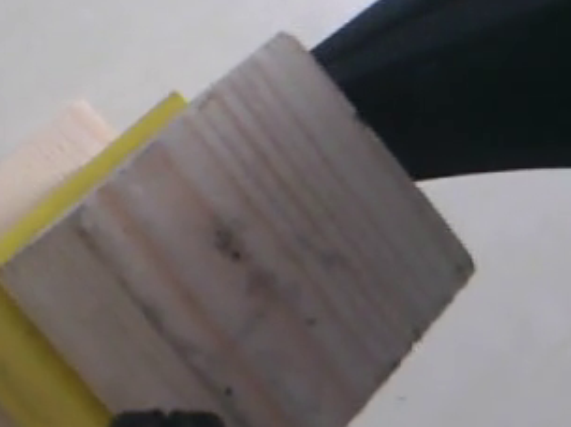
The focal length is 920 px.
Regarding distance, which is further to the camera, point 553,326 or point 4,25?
point 553,326

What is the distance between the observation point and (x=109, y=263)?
0.13m

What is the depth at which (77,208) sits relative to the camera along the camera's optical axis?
0.13 meters

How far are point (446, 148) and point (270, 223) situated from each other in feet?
0.11

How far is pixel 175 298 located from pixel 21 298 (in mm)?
40

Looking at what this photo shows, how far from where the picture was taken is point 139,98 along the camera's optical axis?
338 millimetres

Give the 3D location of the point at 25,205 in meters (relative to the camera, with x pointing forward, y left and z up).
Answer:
(0.227, 0.066, 0.002)

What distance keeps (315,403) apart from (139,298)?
29 millimetres

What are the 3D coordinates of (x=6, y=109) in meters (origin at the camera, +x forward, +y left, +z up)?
(0.312, 0.096, 0.036)

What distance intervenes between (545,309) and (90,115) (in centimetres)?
25.1

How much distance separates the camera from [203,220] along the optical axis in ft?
0.43

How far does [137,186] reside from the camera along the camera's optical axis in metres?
0.13

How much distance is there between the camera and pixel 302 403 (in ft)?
0.44

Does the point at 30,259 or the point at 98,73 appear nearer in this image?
the point at 30,259

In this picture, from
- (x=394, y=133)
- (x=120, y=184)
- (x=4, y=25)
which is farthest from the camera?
(x=4, y=25)

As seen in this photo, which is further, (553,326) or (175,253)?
(553,326)

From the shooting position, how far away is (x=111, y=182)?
12.9 centimetres

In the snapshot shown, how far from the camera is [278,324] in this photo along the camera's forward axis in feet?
0.44

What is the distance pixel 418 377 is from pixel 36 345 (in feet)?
0.79

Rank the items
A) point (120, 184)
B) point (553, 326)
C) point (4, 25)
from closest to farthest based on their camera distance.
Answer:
point (120, 184) → point (4, 25) → point (553, 326)

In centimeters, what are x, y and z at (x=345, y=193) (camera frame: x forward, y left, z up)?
(14.3, -0.9, 0.3)

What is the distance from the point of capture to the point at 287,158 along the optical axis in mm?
139
